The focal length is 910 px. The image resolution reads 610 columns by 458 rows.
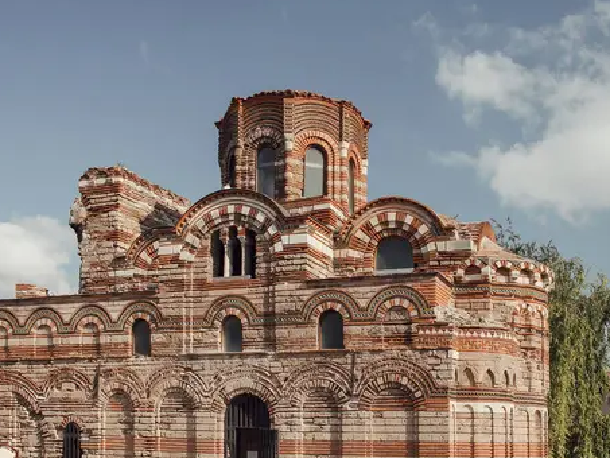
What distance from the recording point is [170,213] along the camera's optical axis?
89.3 ft

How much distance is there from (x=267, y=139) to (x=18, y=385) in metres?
8.90

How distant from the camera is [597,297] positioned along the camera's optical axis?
2599 cm

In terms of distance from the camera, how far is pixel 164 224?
2652cm

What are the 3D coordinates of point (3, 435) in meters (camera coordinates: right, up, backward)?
(-7.45, -5.11, -22.59)

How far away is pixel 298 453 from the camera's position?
64.1ft

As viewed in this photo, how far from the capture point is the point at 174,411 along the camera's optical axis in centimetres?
2093

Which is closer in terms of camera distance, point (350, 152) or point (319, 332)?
point (319, 332)

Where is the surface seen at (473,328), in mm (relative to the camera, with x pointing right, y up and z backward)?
(3595, -2114, -19283)

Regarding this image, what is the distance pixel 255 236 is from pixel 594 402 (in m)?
10.7

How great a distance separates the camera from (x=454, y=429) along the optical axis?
18.8 meters

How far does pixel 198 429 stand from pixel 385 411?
4.42 meters

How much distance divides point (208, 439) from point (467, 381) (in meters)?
5.94

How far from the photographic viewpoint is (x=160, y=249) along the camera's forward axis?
21.7m

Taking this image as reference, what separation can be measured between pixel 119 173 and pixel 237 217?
17.4ft

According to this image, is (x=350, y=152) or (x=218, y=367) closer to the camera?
(x=218, y=367)

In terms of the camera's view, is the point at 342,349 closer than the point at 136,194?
Yes

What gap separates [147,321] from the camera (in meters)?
21.7

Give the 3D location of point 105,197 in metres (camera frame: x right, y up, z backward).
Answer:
(-5.45, 0.86, -25.06)

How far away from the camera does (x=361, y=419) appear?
19068 mm

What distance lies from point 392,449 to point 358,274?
4.48 m
